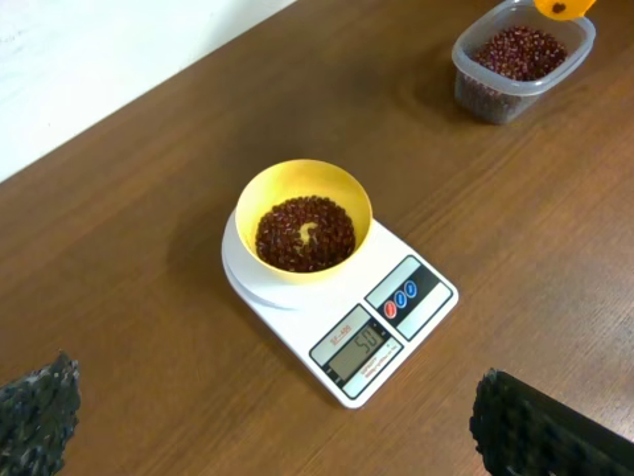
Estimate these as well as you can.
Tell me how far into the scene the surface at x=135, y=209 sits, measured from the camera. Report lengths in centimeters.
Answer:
Around 48.4 cm
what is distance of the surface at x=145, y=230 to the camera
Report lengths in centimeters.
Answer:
Around 46.9 cm
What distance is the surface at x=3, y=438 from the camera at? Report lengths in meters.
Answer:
Around 0.067 m
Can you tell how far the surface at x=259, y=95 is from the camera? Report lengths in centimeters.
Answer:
Around 57.7 cm
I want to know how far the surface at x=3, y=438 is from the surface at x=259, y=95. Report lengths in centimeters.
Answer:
Around 55.9 cm
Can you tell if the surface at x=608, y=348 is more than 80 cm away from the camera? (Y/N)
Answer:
N
